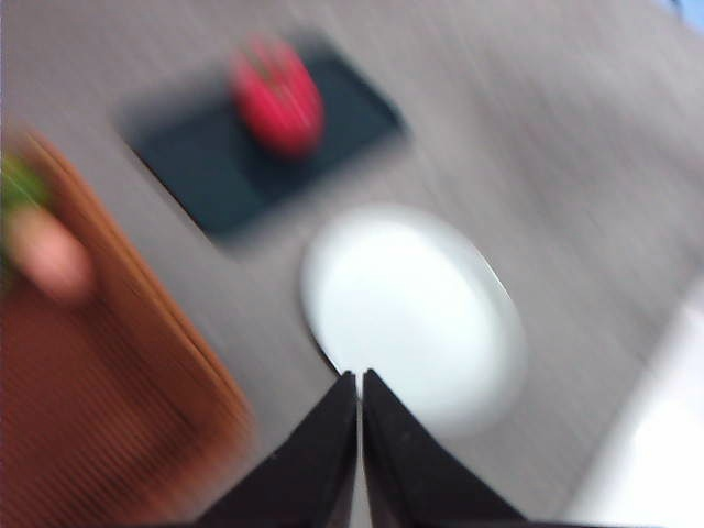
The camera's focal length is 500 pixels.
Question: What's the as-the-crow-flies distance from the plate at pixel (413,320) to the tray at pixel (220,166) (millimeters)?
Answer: About 244 mm, straight-line.

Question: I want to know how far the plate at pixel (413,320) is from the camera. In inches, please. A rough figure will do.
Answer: Its depth is about 18 in.

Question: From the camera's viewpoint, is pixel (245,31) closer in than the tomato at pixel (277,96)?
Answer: No.

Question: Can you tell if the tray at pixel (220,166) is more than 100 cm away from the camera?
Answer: No.

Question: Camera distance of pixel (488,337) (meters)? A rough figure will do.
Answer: Depth: 0.46 m.

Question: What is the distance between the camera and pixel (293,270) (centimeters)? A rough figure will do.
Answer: It's 46 cm away.

